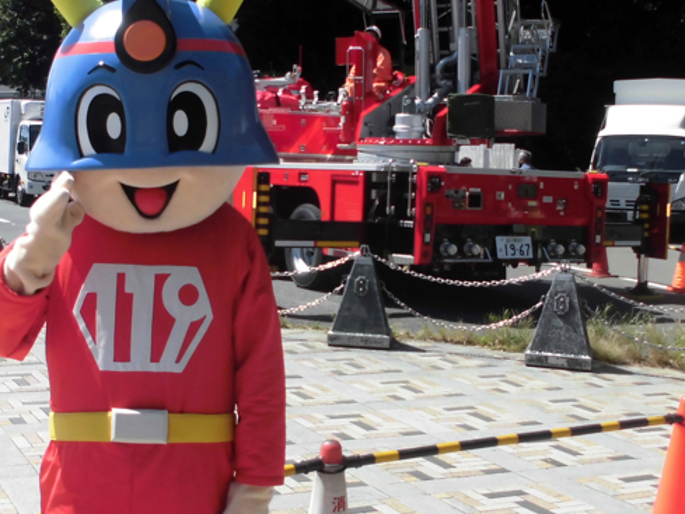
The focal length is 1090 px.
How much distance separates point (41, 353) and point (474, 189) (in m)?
4.80

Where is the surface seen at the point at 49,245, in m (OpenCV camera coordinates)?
(-0.73, -0.03, 2.68)

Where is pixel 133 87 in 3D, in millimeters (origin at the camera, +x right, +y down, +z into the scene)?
(-528, -428, 2709)

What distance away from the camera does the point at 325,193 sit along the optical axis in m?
11.6

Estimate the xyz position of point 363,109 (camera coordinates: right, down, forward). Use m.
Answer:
(0.25, -1.81, 13.40)

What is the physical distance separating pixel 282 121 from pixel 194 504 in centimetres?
1151

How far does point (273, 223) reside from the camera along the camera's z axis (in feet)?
38.8

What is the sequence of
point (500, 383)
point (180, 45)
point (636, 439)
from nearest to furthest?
point (180, 45)
point (636, 439)
point (500, 383)

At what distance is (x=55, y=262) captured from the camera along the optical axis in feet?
8.85

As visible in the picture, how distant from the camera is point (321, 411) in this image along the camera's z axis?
7368mm

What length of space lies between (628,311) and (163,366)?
1015 cm

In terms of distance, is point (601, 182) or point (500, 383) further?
point (601, 182)

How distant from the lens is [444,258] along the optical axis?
11.3 metres

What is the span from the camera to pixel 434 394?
800 cm

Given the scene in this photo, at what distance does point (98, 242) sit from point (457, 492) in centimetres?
348

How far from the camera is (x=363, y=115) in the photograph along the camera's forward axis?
13.1m

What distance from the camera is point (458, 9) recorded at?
12.6m

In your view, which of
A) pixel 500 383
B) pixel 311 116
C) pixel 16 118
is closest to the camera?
pixel 500 383

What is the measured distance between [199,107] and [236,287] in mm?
496

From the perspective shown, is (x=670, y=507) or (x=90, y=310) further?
(x=670, y=507)

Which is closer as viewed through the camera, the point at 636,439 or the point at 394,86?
the point at 636,439

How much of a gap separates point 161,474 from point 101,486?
6.2 inches

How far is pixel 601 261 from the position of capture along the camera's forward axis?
1226cm
